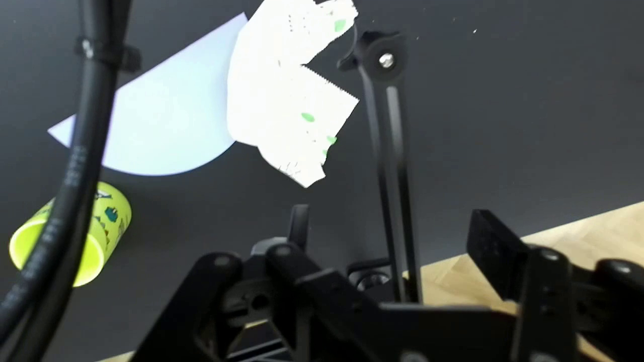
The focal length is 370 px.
The z-distance from the camera to the spot at pixel (x=610, y=114) is 0.502 m.
Measured from the camera, the spot at pixel (x=414, y=323) is 0.086 m away.
The photo places the spot at pixel (x=548, y=255) at a depth of 0.120 m.
Comparing how far the spot at pixel (x=157, y=300) and the spot at pixel (x=243, y=33) are from the camera, the nearer is the spot at pixel (x=243, y=33).
A string stretched from the spot at pixel (x=0, y=214) to the spot at pixel (x=482, y=230) would measure 0.550 m.
